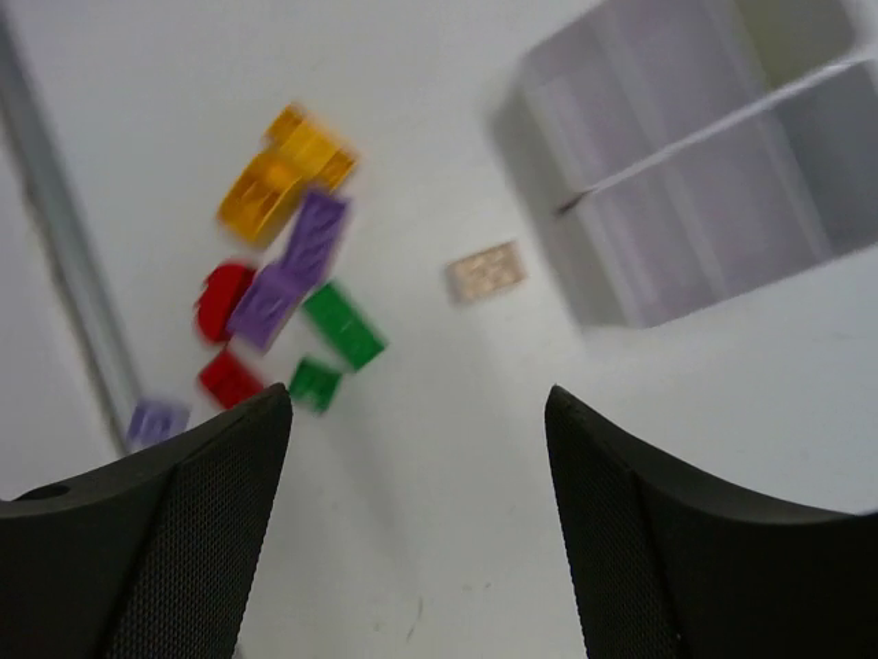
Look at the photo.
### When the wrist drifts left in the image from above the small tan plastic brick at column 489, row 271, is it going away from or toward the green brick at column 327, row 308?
toward

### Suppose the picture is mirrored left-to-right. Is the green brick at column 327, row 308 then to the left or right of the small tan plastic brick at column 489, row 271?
right

